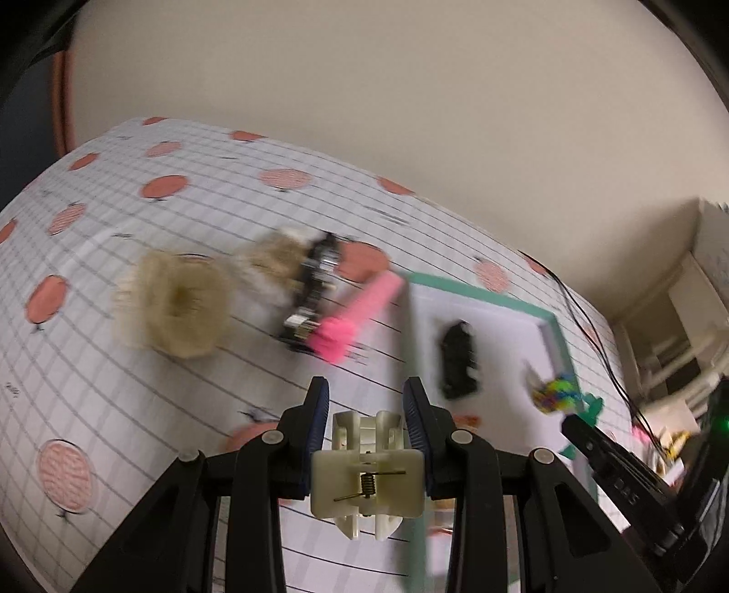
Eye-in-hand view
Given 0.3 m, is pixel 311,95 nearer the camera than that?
no
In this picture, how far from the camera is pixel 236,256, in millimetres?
217 mm
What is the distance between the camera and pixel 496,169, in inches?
15.9 in
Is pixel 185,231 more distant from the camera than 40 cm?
no
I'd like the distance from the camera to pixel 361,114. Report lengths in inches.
15.6 in
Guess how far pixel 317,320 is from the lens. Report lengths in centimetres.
20.1 cm
